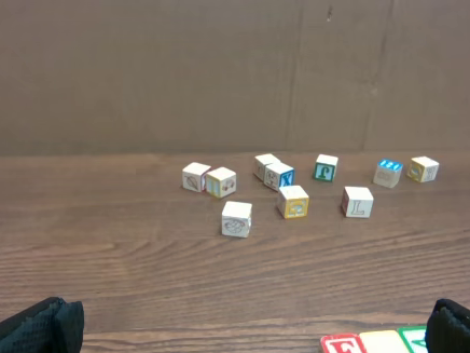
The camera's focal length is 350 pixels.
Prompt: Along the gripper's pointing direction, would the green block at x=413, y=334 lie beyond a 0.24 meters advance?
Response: nope

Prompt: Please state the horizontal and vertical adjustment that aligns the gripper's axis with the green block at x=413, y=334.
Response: right 13.0 centimeters; down 13.5 centimeters

